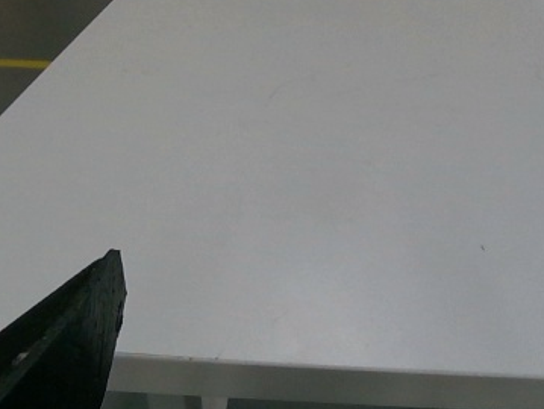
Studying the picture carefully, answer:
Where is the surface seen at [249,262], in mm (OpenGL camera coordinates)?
(-11, -30, -316)

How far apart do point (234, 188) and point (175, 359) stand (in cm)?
13.2

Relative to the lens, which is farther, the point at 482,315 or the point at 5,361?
the point at 482,315

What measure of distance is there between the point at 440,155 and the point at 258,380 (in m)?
0.21

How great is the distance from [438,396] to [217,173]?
0.629 ft

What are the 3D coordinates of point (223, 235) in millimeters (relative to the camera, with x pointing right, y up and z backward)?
(-26, -16, -334)

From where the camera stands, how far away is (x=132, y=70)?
51.7 cm

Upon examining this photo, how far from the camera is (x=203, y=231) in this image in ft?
1.11

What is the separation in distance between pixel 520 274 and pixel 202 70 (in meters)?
0.32

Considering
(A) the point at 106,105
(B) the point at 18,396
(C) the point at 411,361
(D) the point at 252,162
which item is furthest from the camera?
(A) the point at 106,105

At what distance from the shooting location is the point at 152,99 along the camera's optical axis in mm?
472

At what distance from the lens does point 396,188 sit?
1.217ft

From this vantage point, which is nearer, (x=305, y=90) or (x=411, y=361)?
(x=411, y=361)

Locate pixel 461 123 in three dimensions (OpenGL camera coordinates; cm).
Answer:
(14.2, 6.0, -44.1)

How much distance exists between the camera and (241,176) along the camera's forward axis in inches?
15.08

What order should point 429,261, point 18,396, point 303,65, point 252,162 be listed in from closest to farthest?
point 18,396
point 429,261
point 252,162
point 303,65

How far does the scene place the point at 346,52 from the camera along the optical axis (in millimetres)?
555

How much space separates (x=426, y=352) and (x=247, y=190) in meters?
0.15

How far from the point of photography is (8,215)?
350 mm

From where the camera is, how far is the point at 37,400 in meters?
0.08

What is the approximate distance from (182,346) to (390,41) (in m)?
0.41

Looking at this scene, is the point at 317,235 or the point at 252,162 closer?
the point at 317,235

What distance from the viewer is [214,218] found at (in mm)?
347
